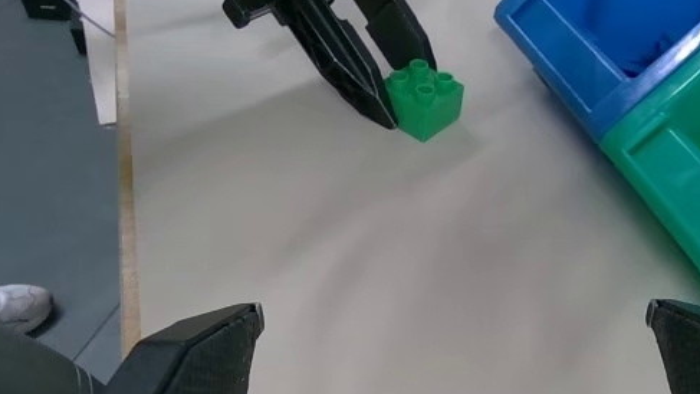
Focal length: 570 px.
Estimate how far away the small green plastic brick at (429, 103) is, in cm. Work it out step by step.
True span ≈ 3.4 cm
Opposite edges: (406, 68), (445, 128)
Apparent span = √((445 − 406)² + (128 − 68)²) = 72 px
Depth = focal length × true span / apparent span = 570 × 3.4 / 72 = 26.9 cm
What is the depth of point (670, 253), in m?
0.246
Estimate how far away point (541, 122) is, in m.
0.301
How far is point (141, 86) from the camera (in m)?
0.283
